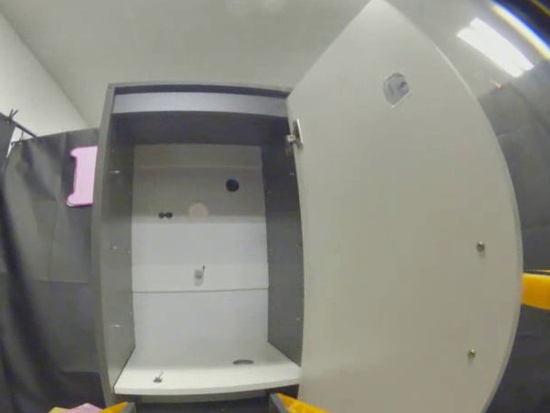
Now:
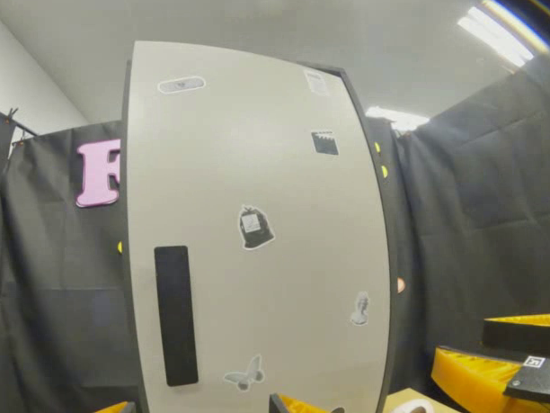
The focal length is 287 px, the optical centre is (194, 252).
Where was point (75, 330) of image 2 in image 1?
[58, 318]
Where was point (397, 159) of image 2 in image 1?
hidden
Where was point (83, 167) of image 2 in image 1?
[74, 169]
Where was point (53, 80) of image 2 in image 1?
[54, 81]
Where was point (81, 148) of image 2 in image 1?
[74, 151]
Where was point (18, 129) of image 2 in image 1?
[17, 129]
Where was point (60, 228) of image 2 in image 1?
[51, 225]
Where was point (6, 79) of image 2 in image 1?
[10, 81]
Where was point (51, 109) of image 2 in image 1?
[52, 111]
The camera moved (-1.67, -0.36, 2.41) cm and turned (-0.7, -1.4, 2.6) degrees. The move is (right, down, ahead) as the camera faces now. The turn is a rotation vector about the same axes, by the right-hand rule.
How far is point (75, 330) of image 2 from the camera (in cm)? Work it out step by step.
Same point in image 1: (58, 318)
Lens distortion: too large to triangulate
Estimated depth ≈ 24.4 cm
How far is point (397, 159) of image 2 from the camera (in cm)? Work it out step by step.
Same point in image 1: hidden, so can't triangulate
Estimated depth ≈ 32.9 cm
